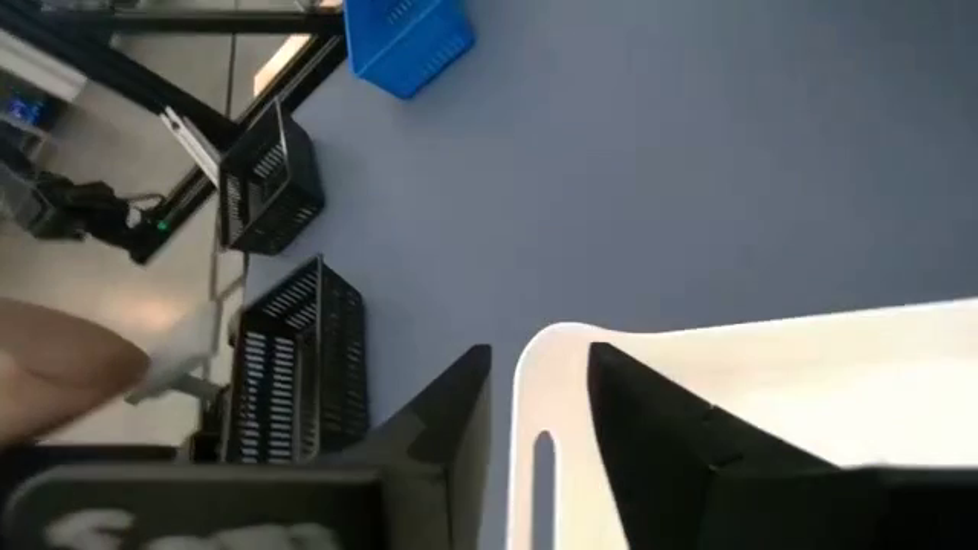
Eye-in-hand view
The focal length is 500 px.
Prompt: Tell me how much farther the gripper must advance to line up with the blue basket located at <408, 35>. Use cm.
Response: 37.0 cm from the fingertips.

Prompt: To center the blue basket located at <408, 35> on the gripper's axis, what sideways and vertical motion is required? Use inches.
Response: It's 3.3 in left and 4.0 in up in the gripper's frame.

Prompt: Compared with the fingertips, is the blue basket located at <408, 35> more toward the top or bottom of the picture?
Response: The blue basket located at <408, 35> is closer to the top edge than the fingertips.

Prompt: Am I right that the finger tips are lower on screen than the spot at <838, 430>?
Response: No.

